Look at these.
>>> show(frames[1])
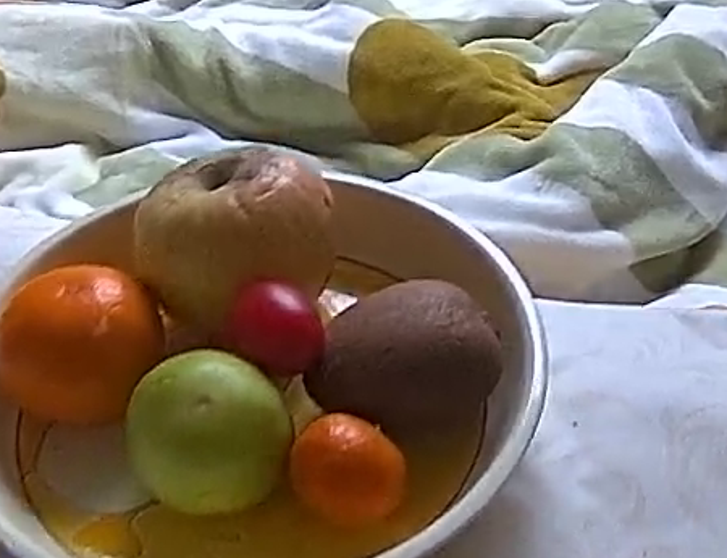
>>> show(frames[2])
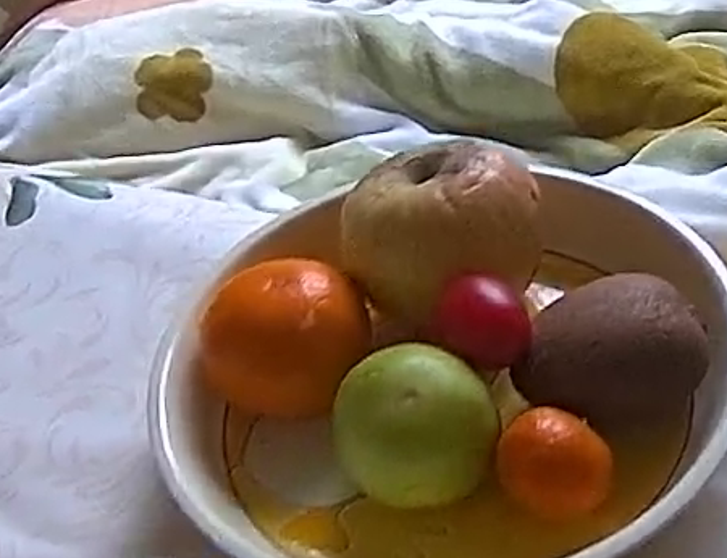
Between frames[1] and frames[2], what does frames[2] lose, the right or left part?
Right
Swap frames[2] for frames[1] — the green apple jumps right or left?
Left
